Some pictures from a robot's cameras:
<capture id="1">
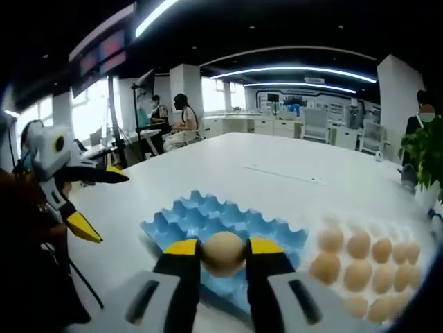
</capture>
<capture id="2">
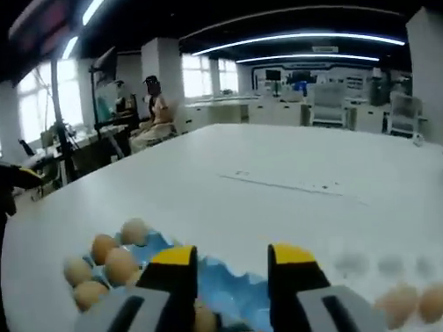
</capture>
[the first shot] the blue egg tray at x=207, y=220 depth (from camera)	0.22 m
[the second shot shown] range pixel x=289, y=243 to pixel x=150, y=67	4.55 m
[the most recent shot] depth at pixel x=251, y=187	0.36 m
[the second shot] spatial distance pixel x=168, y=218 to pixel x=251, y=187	0.17 m
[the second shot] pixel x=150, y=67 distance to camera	3.66 m
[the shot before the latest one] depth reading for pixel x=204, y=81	4.92 m
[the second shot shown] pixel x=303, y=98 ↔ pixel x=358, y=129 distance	0.85 m
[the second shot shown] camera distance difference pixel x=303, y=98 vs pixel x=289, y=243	1.97 m
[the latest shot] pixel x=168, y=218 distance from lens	0.29 m
